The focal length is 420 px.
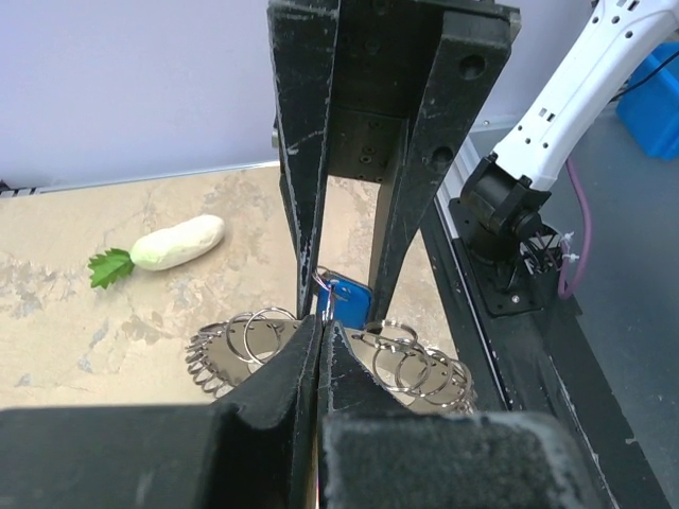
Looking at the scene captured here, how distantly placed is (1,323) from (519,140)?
683 mm

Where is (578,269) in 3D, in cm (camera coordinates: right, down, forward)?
(29.5, 1.5, 52.2)

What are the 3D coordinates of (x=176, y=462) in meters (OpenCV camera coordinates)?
(-0.013, 0.016, 0.031)

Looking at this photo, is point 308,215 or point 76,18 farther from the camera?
point 76,18

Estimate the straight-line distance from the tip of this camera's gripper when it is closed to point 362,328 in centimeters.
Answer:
3.0

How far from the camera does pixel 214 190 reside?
67.8 cm

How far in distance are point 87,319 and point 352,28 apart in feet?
1.821

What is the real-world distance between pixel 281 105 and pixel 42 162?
0.782 meters

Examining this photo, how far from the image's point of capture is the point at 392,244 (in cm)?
16.1

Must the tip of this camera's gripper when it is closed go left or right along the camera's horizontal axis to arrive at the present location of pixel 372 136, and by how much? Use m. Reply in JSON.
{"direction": "right", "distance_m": 0.020}

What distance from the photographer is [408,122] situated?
6.08 inches

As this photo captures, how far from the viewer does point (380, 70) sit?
148 millimetres

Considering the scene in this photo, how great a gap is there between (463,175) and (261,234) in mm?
332

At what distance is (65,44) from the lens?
57.2 centimetres

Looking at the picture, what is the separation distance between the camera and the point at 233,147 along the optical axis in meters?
0.736

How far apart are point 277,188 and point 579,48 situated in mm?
447

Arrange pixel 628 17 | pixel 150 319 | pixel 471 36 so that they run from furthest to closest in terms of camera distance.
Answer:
1. pixel 150 319
2. pixel 628 17
3. pixel 471 36

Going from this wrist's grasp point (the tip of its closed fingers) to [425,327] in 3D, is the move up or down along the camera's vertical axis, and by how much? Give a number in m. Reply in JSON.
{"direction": "down", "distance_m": 0.061}

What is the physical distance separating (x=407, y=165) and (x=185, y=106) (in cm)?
62.6

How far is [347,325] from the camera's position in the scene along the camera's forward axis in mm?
171

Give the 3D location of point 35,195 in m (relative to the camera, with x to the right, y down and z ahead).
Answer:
(-0.526, -0.105, 0.692)

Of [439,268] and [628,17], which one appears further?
[439,268]

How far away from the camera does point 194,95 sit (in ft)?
2.143

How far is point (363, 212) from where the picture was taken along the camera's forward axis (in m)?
0.633

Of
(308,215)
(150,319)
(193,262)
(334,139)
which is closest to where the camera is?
(308,215)

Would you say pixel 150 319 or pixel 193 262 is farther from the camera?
pixel 193 262

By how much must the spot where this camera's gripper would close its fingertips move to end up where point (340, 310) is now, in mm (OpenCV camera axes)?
(6, -3, 20)
